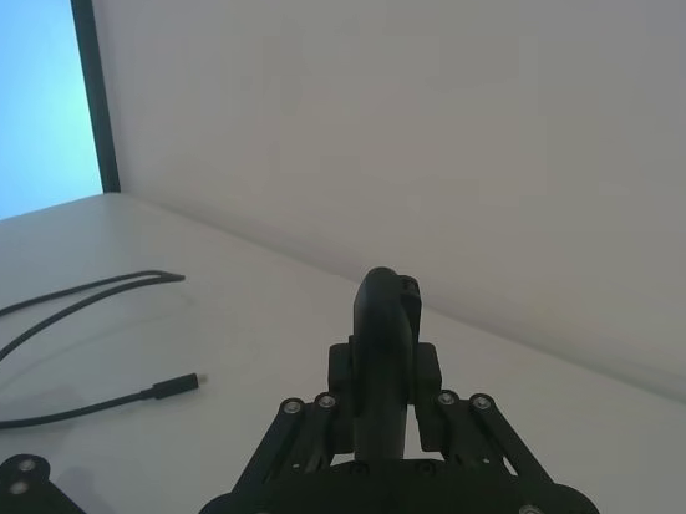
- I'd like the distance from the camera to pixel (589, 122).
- It's 32cm away.
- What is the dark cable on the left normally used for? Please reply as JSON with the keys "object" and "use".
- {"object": "cable", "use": "connecting electronic devices to carry power or data"}
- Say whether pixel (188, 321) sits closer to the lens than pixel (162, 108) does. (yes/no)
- Yes.
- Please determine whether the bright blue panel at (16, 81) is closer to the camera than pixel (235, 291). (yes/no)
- No.
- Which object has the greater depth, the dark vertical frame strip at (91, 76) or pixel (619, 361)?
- The farther one is the dark vertical frame strip at (91, 76).
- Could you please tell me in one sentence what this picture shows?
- A black robotic gripper is held over a pale surface beside a plain wall, with a dark cable lying to the left.
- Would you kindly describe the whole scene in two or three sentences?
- A black mechanical gripper with visible screws reaches up from the bottom of the view over a pale, mostly bare surface. Dark cable lies on the left, with one connector end showing, and a bright blue panel with a dark edge is in the upper left corner. A plain, light-coloured wall fills much of the background.
